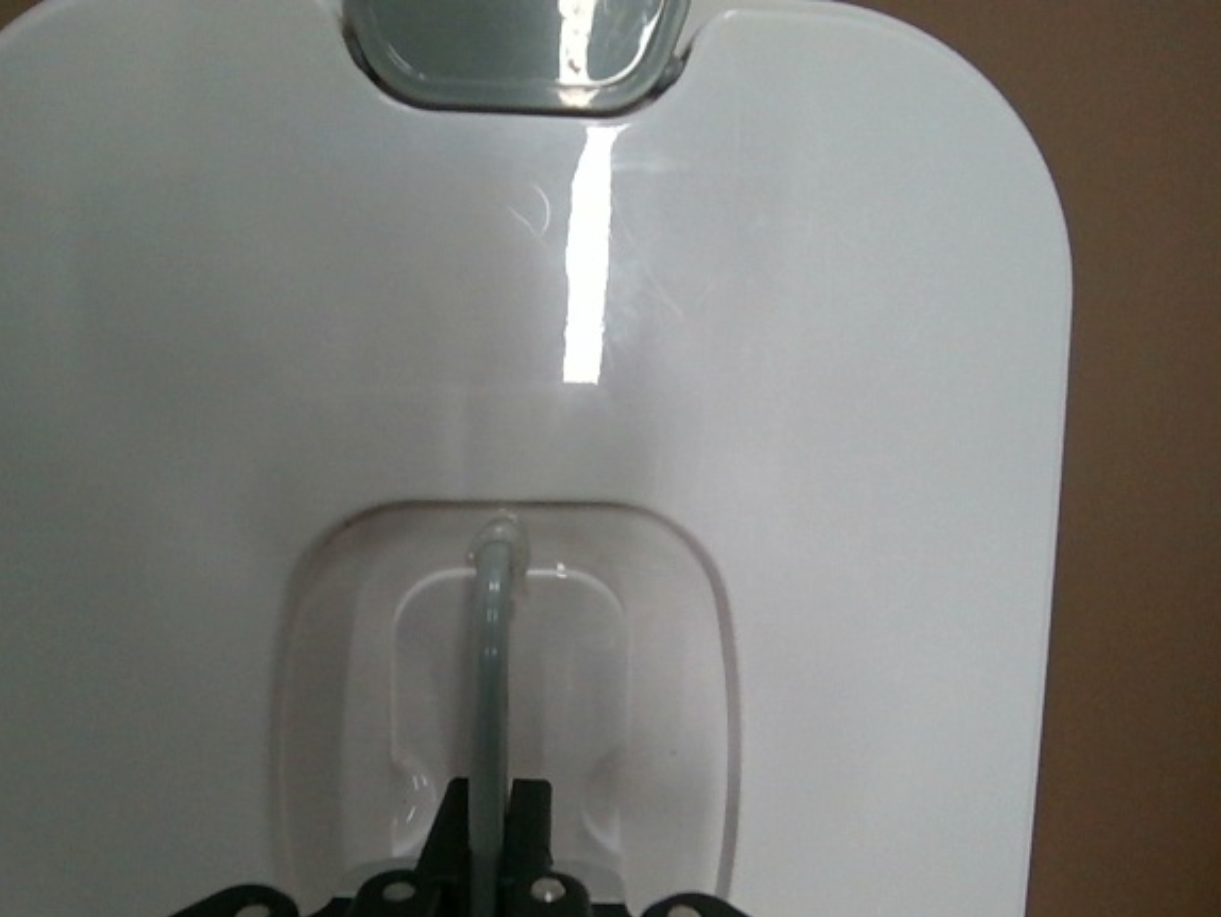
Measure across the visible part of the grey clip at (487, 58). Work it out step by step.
Real span ~ 6.5 cm
Edges: (354, 58), (686, 58)
Apparent span = 686 - 354 = 332 px
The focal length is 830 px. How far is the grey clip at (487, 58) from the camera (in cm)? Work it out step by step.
Distance = focal length * real span / apparent span = 830 * 6.5 / 332 = 16.2 cm
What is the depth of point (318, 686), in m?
0.181
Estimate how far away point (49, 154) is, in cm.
16.0
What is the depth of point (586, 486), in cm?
17.2
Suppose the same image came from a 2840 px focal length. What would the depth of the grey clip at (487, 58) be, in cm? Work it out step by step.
Distance = focal length * real span / apparent span = 2840 * 6.5 / 332 = 55.6 cm
